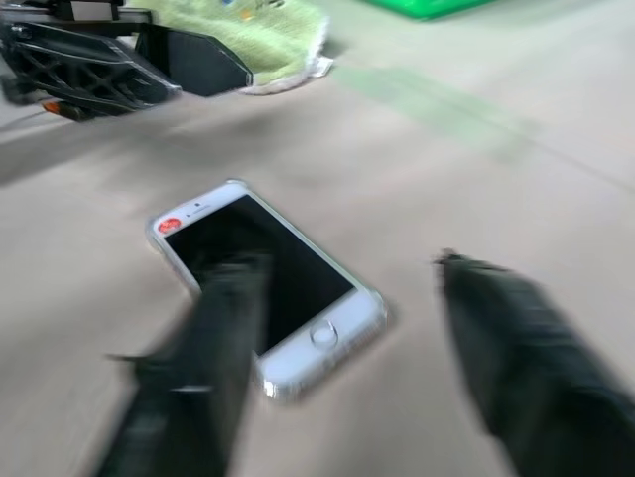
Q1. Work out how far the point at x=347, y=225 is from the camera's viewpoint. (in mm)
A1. 191 mm

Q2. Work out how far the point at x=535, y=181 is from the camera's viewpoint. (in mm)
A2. 201 mm

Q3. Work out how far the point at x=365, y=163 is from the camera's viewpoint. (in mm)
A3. 226 mm

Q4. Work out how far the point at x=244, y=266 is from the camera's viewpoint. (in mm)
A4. 95 mm

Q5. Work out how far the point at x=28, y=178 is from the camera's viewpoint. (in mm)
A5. 248 mm

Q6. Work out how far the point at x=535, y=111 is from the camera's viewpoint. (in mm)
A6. 248 mm

